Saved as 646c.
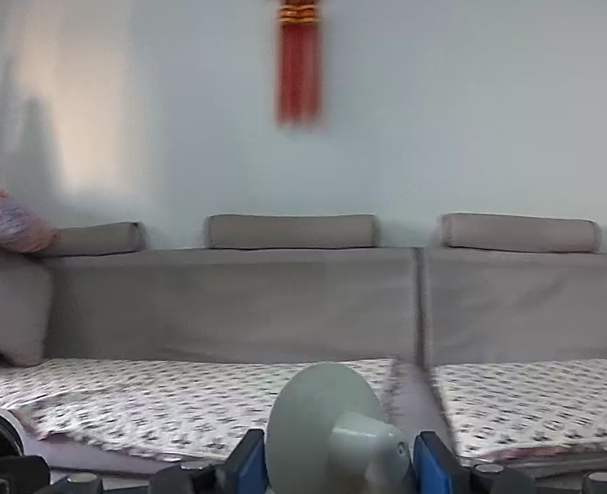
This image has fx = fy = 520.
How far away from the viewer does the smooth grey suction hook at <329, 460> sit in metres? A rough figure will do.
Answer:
0.1 m
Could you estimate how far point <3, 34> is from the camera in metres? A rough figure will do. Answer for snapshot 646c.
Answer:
1.5 m
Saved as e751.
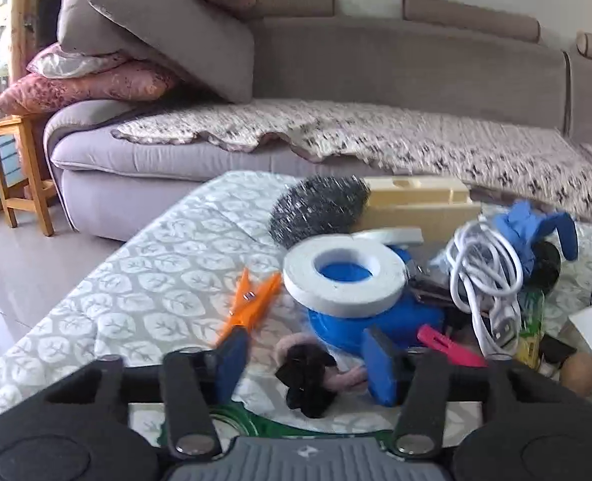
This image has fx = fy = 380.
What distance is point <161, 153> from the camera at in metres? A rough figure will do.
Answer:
0.7 m
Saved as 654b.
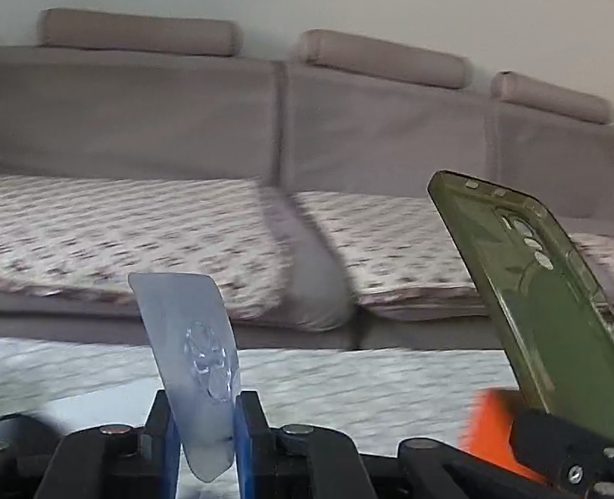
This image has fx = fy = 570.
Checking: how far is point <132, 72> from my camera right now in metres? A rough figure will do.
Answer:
1.1 m
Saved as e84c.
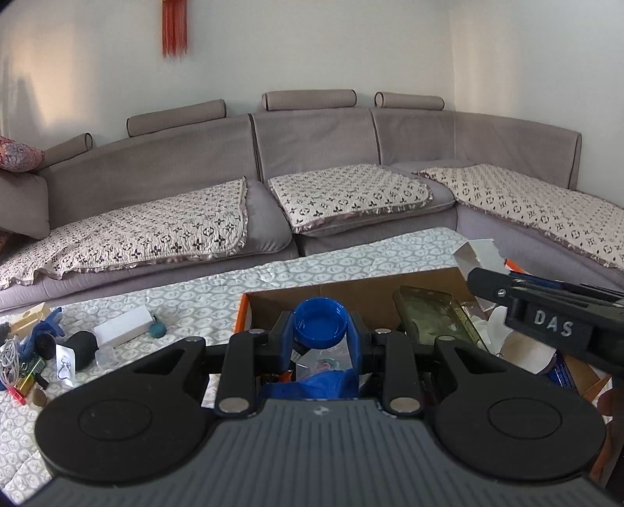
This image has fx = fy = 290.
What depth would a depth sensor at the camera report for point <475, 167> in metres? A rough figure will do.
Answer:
1.2 m
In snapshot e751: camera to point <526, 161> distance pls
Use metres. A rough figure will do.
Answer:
0.5 m
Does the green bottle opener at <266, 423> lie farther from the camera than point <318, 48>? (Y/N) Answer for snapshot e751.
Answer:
N
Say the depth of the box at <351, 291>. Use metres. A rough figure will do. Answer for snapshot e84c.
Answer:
0.2 m
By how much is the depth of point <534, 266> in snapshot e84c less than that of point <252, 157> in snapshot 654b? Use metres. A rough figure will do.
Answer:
0.6 m
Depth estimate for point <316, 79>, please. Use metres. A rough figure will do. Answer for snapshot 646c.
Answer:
1.4 m
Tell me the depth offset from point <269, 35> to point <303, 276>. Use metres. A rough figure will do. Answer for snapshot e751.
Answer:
-0.9 m
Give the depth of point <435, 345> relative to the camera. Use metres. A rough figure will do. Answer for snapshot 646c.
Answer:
1.2 m
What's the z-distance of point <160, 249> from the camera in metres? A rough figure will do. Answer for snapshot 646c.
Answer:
1.4 m
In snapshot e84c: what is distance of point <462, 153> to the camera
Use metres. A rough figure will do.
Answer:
1.4 m
